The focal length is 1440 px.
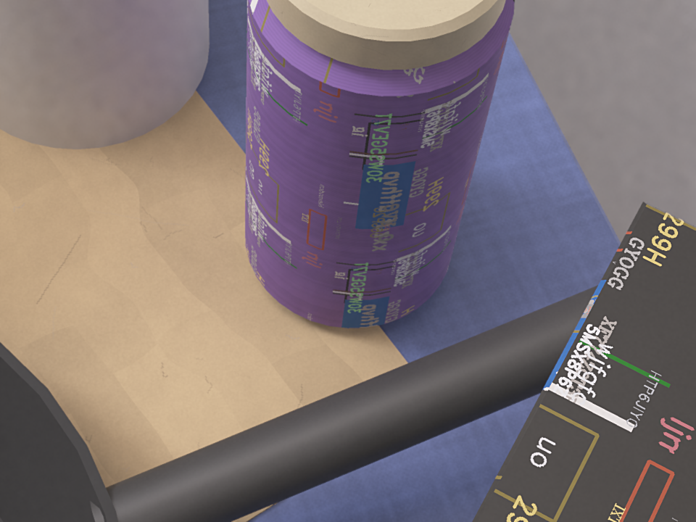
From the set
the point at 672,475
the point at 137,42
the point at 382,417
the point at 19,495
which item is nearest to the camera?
the point at 672,475

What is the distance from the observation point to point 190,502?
1.276ft

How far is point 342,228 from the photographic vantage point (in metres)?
0.412

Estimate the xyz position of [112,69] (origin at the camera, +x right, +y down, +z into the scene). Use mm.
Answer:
(-76, -62, 466)

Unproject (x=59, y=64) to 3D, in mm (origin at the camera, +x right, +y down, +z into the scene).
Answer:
(-92, -62, 459)

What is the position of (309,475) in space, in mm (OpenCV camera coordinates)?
(-11, 58, 393)

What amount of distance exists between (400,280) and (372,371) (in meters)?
0.037

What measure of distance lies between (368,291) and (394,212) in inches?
1.78

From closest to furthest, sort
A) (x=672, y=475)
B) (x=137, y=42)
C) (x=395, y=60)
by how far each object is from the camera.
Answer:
(x=672, y=475) < (x=395, y=60) < (x=137, y=42)

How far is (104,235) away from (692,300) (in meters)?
0.283

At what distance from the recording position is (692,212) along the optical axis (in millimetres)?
1116

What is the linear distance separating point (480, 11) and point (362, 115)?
0.040 metres

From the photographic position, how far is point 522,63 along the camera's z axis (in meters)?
0.533

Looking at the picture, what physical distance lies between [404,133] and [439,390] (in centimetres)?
7.2

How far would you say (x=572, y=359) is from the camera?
0.229 meters

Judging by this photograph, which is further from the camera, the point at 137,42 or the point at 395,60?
the point at 137,42

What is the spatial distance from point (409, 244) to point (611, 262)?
188 millimetres

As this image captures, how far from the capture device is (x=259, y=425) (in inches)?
15.78

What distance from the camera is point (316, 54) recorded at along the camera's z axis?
0.357 meters

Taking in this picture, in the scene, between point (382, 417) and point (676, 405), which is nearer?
point (676, 405)

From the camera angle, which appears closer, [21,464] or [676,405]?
[676,405]

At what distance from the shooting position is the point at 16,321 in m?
0.465

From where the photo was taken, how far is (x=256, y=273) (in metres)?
0.471
